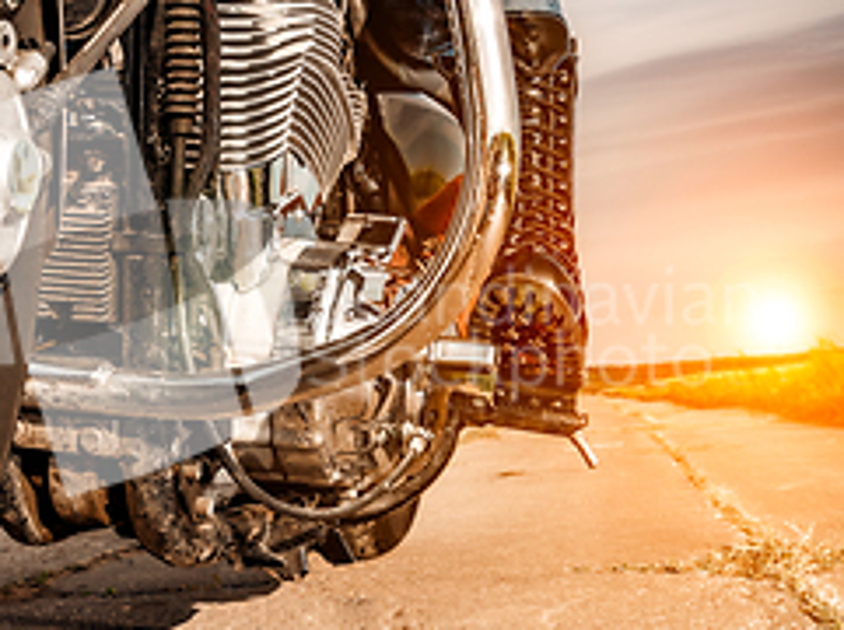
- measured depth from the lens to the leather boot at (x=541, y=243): 114.7 centimeters
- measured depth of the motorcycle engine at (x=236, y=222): 87.1 centimeters
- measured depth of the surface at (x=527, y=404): 108.6 centimeters
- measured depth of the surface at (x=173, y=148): 80.7 centimeters
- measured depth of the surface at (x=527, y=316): 111.5 centimeters
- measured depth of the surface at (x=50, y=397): 76.0 centimeters
